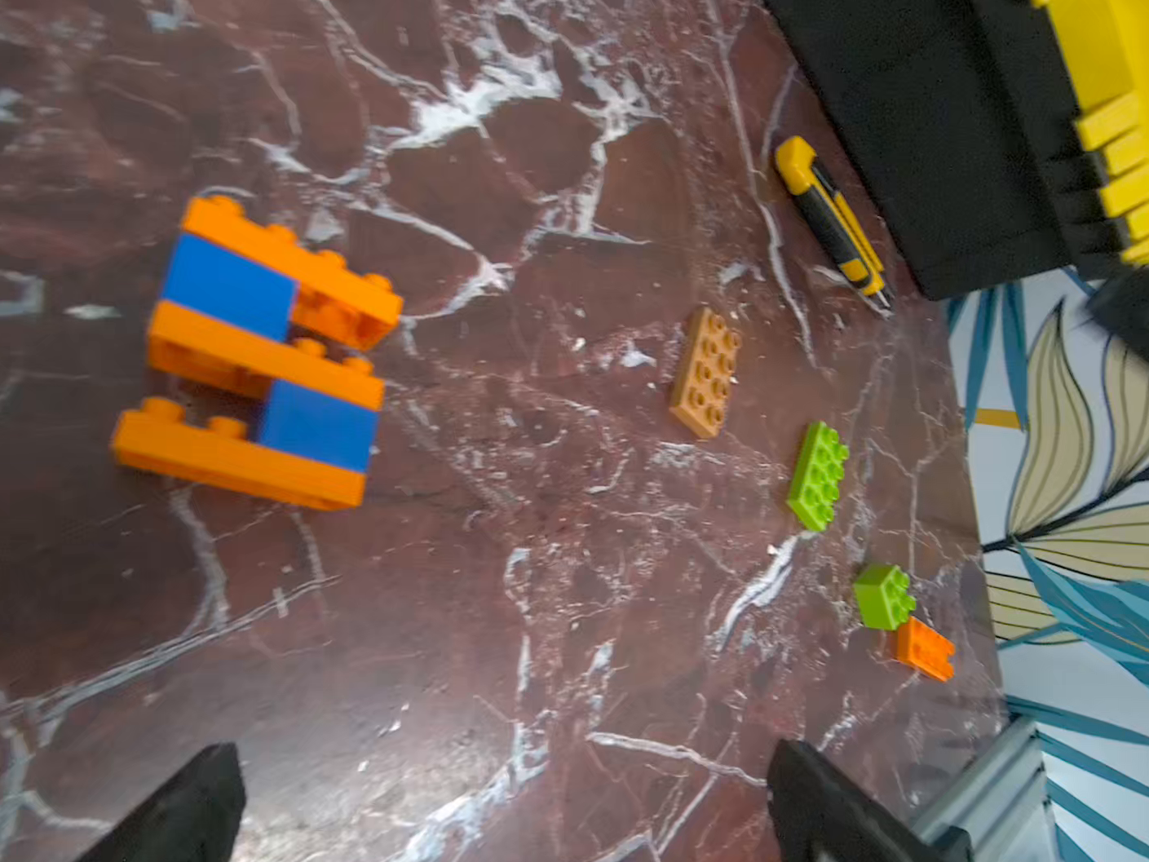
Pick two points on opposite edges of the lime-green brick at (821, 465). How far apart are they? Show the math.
Real size ~ 6.5 cm
Endpoints: (804, 525), (832, 429)
Size in pixels = sqrt((832 - 804)**2 + (525 - 429)**2) = 100 px
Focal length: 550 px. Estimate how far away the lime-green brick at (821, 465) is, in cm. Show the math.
Distance from the camera = focal length * real size / size in pixels = 550 * 6.5 / 100 = 35.8 cm
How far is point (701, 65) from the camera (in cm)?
35.5
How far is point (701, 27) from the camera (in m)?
0.360
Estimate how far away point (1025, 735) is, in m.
0.533
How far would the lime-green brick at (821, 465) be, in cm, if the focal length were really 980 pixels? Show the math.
Distance from the camera = focal length * real size / size in pixels = 980 * 6.5 / 100 = 63.7 cm
